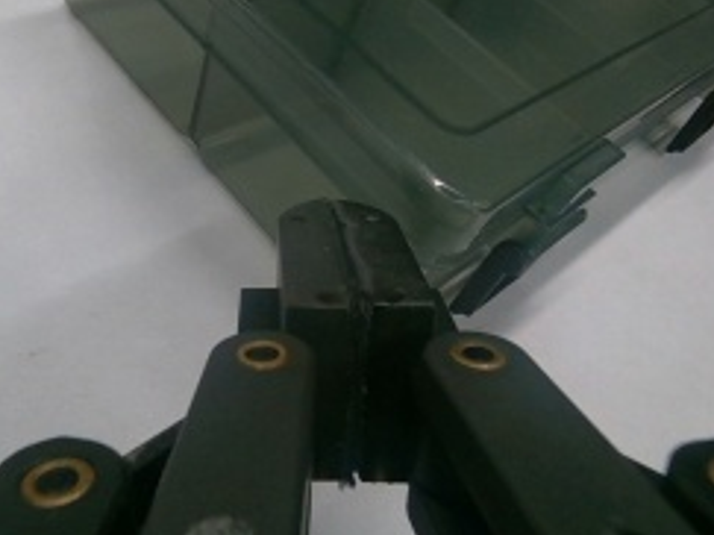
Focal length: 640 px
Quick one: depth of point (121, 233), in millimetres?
133 millimetres
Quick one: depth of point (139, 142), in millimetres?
149 millimetres
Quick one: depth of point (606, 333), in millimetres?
168 millimetres
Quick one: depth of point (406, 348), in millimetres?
77 millimetres
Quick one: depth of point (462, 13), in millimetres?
195 millimetres
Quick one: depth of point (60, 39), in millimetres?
160 millimetres
